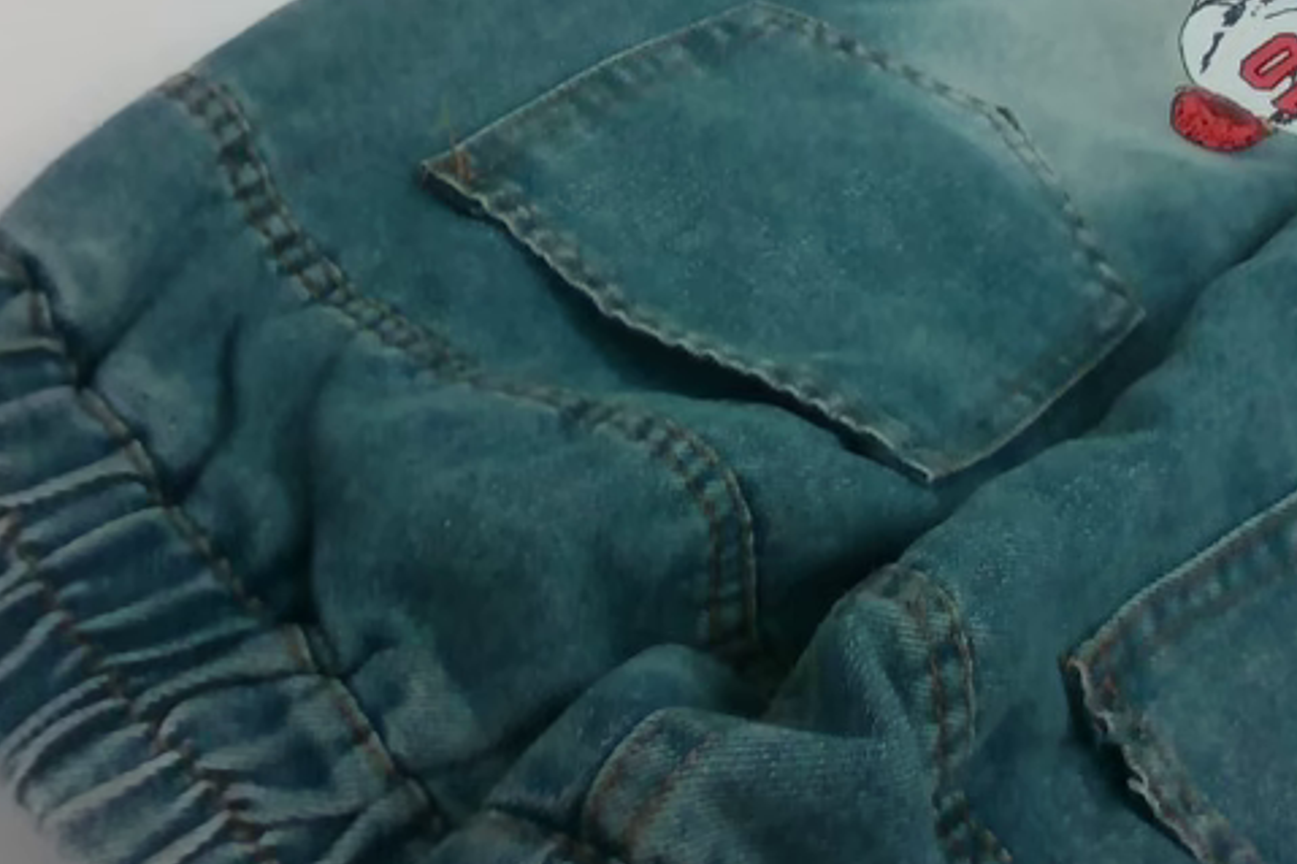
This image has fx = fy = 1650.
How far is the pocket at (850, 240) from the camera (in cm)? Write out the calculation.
Physical span ≈ 12.0 cm
Endpoints: (557, 87), (1093, 367)
Span in the image = √((1093 - 557)² + (367 - 87)²) = 605 px
Depth = focal length · physical span / span in the image = 1650 · 12.0 / 605 = 32.7 cm
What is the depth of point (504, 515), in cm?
25.0
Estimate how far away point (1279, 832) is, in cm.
26.2
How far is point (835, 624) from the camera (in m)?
0.24
